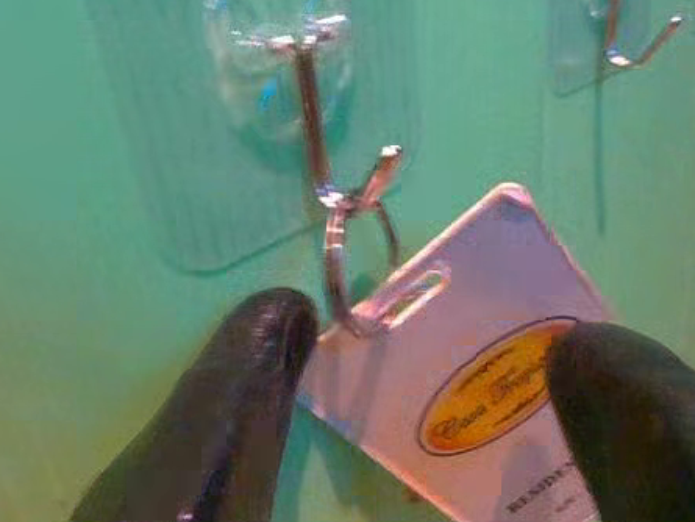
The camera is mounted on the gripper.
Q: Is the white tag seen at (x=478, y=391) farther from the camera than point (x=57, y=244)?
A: Yes.
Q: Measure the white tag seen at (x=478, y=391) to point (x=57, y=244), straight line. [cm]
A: ~8.2 centimetres.
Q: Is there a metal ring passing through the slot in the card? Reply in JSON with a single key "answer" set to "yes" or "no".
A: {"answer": "yes"}
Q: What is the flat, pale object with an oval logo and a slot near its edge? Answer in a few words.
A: A plastic card or tag
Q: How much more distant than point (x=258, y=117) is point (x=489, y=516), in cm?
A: ~4.6 centimetres.
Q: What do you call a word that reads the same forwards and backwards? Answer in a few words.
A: A palindrome
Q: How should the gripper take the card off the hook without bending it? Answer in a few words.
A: Hold it gently, slide ring off
